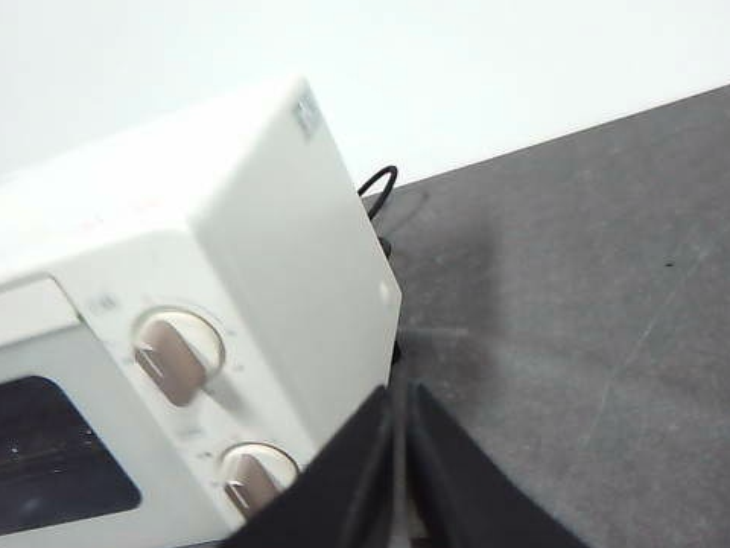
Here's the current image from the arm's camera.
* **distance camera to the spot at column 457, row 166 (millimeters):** 753
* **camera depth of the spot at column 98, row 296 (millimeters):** 279
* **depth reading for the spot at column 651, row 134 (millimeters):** 641
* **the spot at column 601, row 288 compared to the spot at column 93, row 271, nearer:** spot at column 93, row 271
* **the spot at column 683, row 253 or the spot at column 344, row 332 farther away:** spot at column 683, row 253
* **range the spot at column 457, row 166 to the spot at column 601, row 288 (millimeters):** 317
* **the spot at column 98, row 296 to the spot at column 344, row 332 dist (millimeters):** 136
